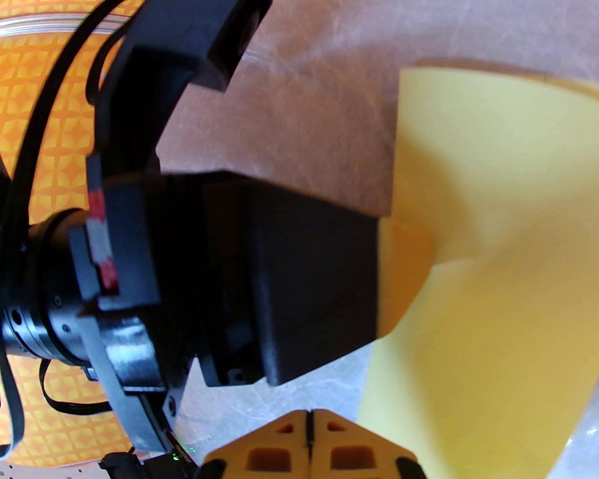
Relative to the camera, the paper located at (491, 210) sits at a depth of 3.7 inches.
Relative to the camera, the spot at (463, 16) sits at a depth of 3.4 inches.
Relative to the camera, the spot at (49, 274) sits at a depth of 2.8 inches.
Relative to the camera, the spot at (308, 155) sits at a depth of 6.0 inches.
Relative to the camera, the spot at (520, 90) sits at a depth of 3.1 inches.
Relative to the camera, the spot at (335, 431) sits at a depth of 3.0 inches.
